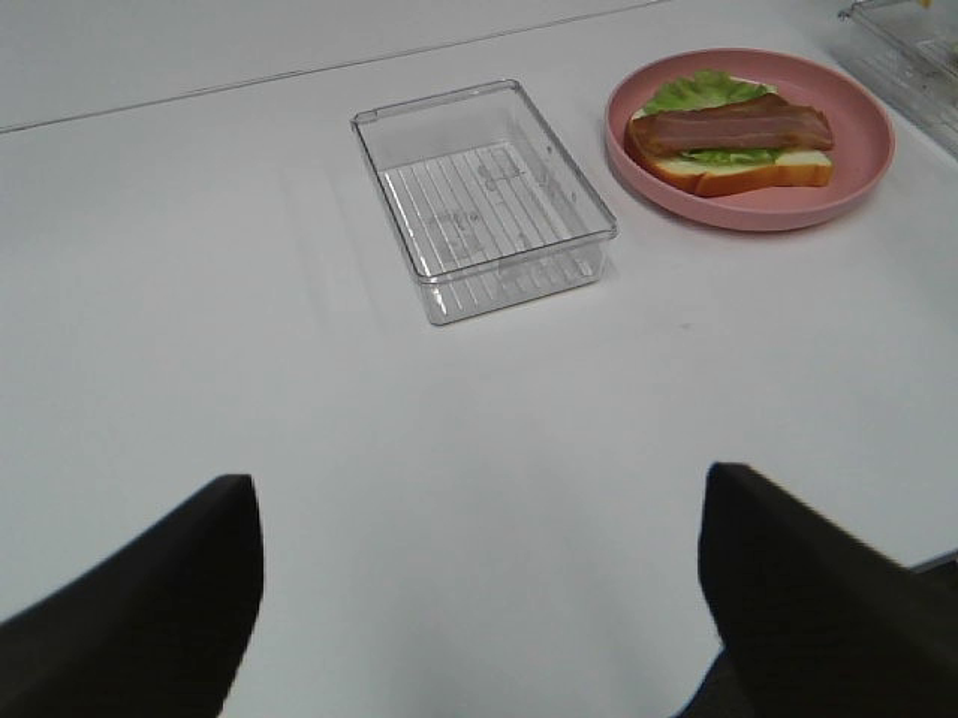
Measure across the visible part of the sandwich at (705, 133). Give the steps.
Actual span ~ 15.0 cm
Endpoints: (626, 133), (831, 133)
Span in the image = 831 - 626 = 205 px
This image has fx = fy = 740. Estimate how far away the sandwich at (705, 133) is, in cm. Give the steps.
Depth = focal length * actual span / span in the image = 740 * 15.0 / 205 = 54.1 cm
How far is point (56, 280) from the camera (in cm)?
51.4
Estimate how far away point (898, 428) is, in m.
0.413
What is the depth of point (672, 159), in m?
0.545
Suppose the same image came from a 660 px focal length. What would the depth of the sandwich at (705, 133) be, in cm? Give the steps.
Depth = focal length * actual span / span in the image = 660 * 15.0 / 205 = 48.3 cm
